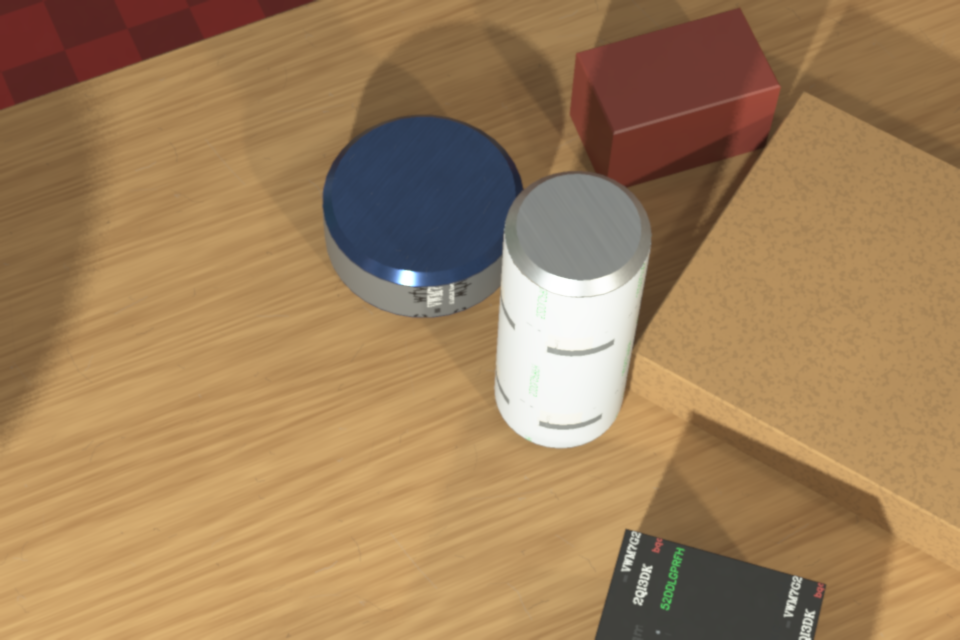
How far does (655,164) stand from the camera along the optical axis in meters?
0.908

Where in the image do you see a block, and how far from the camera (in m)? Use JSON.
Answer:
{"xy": [673, 99], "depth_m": 0.882}

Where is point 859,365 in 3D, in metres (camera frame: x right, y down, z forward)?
(0.153, 0.018, 0.841)

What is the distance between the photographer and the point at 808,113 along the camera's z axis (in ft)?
2.952

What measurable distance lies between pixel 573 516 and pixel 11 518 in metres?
0.225

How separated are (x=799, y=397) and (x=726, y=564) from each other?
0.298 ft

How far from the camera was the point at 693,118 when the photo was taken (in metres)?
0.885

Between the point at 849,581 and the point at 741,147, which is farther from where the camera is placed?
the point at 741,147

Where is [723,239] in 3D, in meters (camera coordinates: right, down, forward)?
(0.101, -0.033, 0.868)

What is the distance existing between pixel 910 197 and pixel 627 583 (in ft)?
0.736

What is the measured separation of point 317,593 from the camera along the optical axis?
82.3 cm

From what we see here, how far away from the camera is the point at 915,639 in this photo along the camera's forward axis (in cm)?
81.9

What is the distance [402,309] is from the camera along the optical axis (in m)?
0.874

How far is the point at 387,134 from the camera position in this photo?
886 millimetres

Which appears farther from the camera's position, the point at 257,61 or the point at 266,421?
the point at 257,61

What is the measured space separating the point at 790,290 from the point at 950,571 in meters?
0.130

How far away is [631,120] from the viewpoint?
0.877 m

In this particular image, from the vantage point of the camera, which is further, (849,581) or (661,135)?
(661,135)
